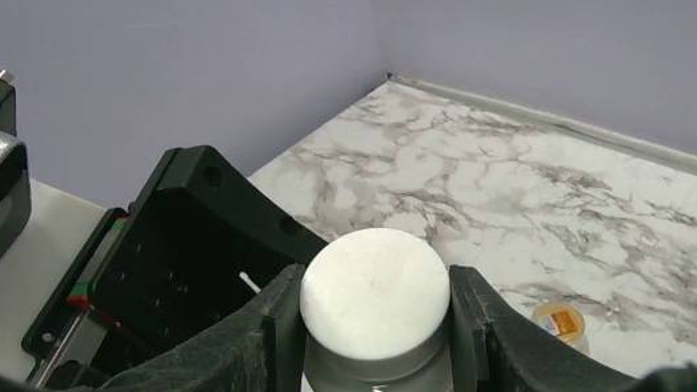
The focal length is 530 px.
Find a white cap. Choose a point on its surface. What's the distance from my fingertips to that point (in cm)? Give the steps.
Where the fingertips would meet: at (379, 276), depth ≈ 14.9 cm
White cap: at (376, 286), depth ≈ 13.4 cm
Ahead = object depth − fingertip depth = 13.4 − 14.9 = -1.5 cm
Right of the fingertips ≈ 0.0 cm
Down from the fingertips ≈ 0.1 cm
Total distance = √(ahead² + right² + down²) = √((-1.5)² + 0.0² + 0.1²) = 1.5 cm
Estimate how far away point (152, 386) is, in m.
0.069
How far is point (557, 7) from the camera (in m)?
0.654
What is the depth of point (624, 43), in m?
0.624
